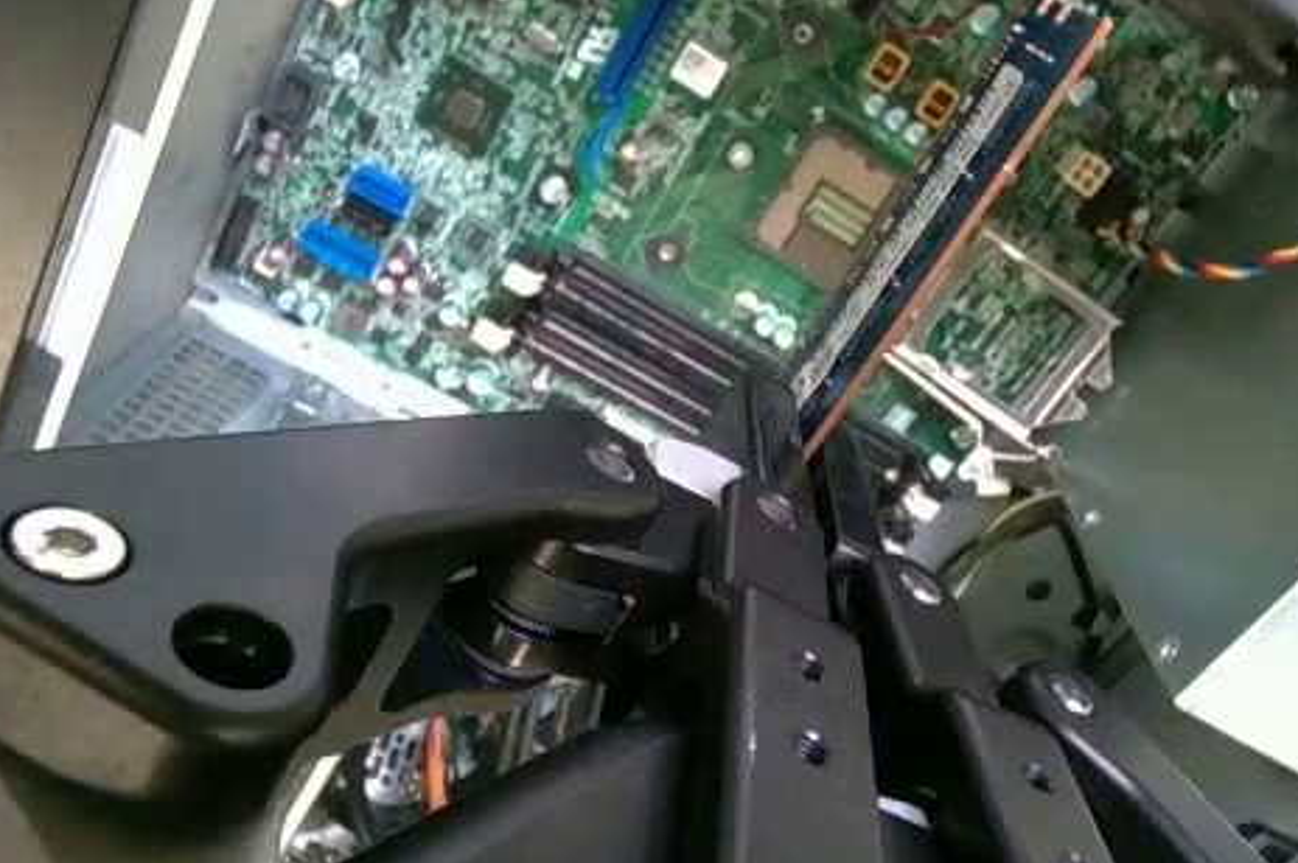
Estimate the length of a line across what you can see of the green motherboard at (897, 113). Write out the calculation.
True span ≈ 28.5 cm
Opposite edges: (262, 113), (1240, 113)
Span in the image = 1240 - 262 = 978 px
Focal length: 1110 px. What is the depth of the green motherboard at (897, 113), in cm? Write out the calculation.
Depth = focal length × true span / span in the image = 1110 × 28.5 / 978 = 32.3 cm
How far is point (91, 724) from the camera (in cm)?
6.3
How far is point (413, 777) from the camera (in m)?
0.412
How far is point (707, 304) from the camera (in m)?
0.354
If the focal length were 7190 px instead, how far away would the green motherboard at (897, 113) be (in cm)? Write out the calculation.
Depth = focal length × true span / span in the image = 7190 × 28.5 / 978 = 209.5 cm
